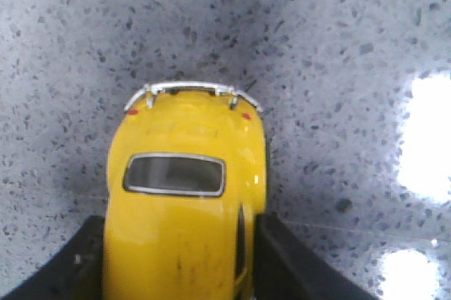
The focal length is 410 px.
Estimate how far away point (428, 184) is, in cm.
11.4
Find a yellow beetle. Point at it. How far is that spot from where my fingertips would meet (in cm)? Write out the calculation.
Where the fingertips would meet: pixel (180, 268), depth: about 11.6 cm
Yellow beetle: pixel (187, 177), depth: about 9.7 cm
Forward = object depth - fingertip depth = 9.7 - 11.6 = -1.9 cm
Right of the fingertips: about 0.2 cm
Down from the fingertips: about -2.7 cm
Distance = sqrt(forward^2 + right^2 + down^2) = sqrt((-1.9)^2 + 0.2^2 + (-2.7)^2) = 3.3 cm
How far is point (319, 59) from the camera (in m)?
0.118
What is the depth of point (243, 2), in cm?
12.2
